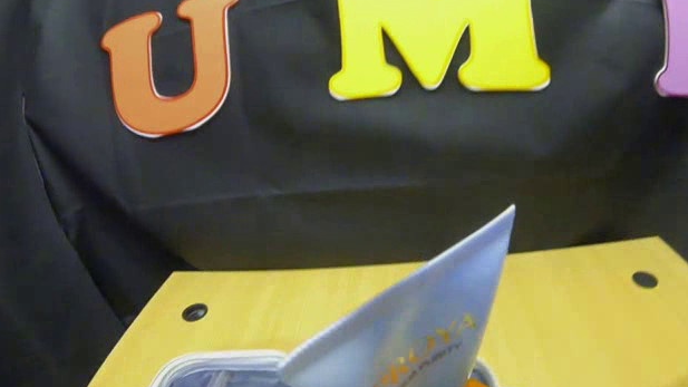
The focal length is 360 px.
Along the viewing direction, how far away is pixel (216, 247)? No need to be exact. Spell it out. Sixty-five centimetres.
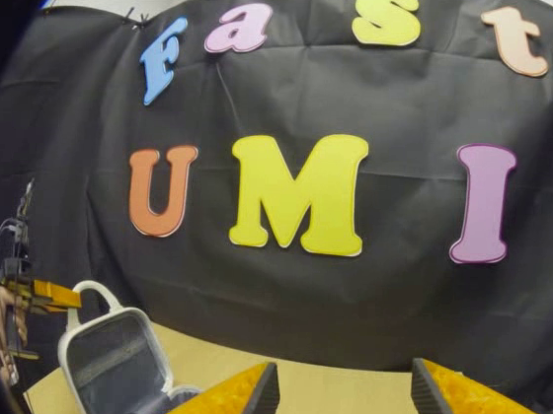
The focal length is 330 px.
Along the viewing direction, how far away is pixel (424, 111)? No need to be exact. Spell it out. Sixty-nine centimetres.
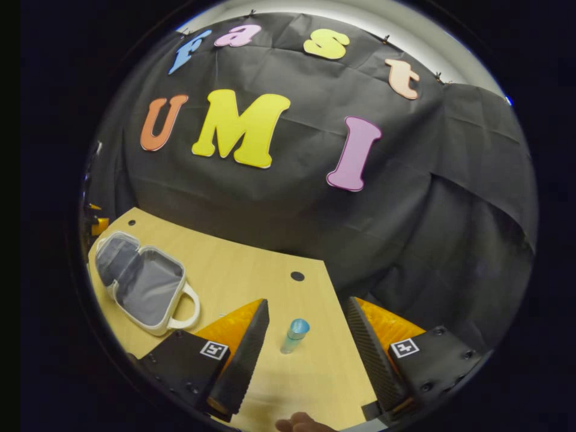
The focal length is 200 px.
Along the viewing direction, how far away is the pale wooden bench at (236, 282)? No need to be exact. Spell it out. Fifty-eight centimetres.
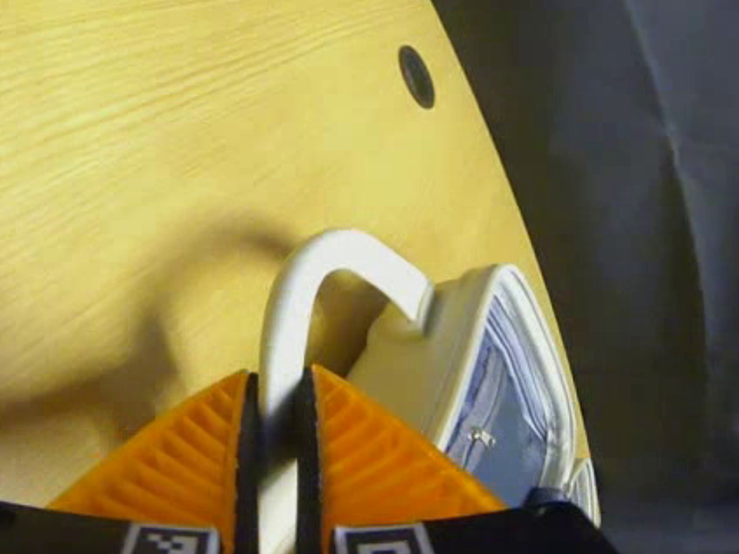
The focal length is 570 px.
Along the viewing direction, how far away is pixel (645, 360)? No need to be exact. Spell it out. Sixty centimetres.
